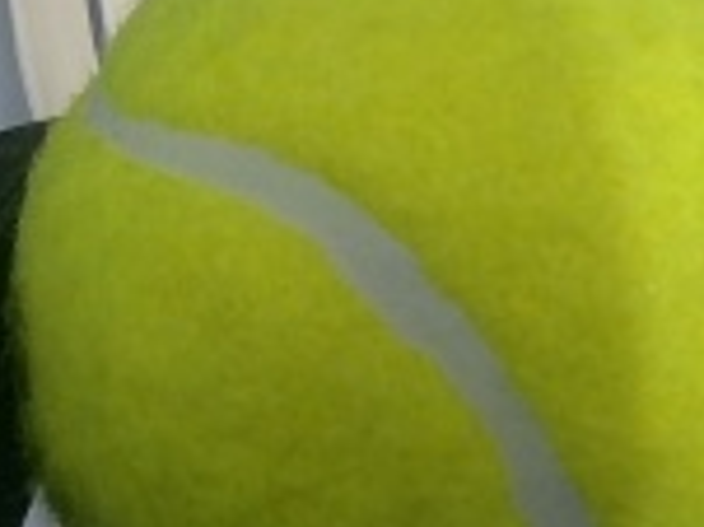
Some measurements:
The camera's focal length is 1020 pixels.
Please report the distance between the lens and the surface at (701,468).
I'd say 6.2 centimeters.
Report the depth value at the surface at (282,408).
It's 6.2 centimeters away.
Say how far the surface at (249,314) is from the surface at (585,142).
That's roughly 2.3 centimeters.
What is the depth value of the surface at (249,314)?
Somewhere near 6.2 centimeters.
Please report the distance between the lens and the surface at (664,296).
The surface at (664,296) sits about 6.0 centimeters away.
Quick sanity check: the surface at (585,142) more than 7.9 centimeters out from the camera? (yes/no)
No
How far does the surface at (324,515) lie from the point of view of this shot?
Looks like 6.3 centimeters.
